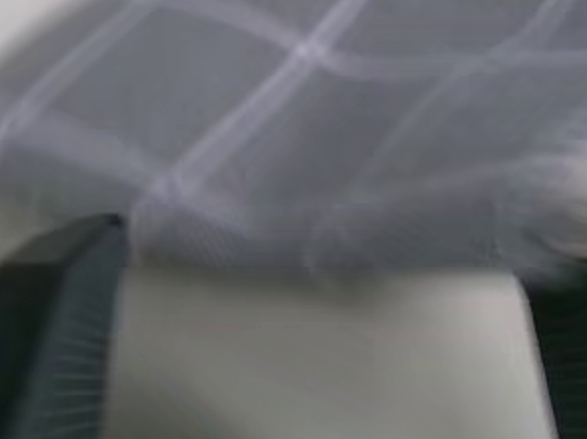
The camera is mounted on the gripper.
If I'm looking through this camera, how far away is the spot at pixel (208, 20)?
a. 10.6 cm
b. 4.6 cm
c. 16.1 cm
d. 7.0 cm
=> c
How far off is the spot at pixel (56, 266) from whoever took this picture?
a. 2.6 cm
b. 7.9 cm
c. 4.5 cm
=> b
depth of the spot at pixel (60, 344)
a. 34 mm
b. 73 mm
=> b
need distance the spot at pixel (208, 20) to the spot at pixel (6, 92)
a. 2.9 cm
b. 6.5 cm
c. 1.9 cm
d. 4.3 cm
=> d
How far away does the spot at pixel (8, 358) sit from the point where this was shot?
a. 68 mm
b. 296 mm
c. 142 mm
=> a
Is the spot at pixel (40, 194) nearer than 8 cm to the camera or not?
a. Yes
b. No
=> b
